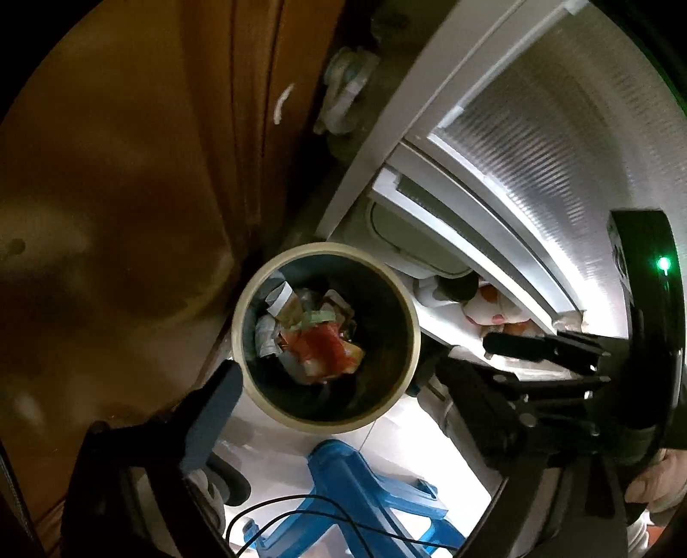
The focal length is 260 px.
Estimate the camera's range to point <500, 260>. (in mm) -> Close to 205 mm.
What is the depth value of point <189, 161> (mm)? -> I'd estimate 82 mm.
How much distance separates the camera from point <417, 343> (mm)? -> Roughly 331 mm from the viewpoint.
